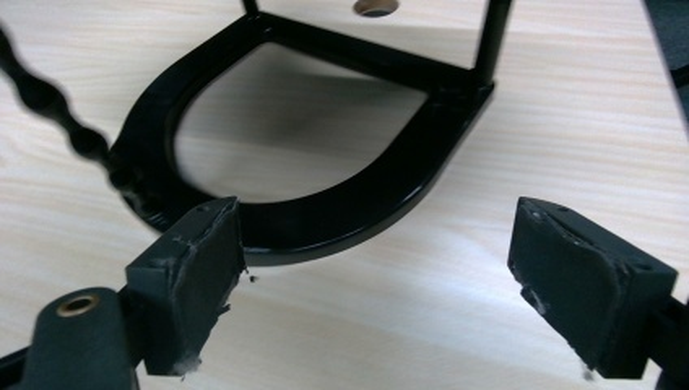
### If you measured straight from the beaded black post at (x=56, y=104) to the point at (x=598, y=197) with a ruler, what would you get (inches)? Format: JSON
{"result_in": 11.6}

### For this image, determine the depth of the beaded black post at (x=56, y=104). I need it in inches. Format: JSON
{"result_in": 6.2}

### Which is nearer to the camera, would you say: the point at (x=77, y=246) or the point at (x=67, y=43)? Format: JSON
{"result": "point at (x=77, y=246)"}

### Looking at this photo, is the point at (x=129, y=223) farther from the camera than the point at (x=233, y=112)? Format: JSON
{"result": false}

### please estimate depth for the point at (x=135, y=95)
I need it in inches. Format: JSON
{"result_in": 13.1}

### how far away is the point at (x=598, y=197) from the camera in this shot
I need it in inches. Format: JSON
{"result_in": 8.5}

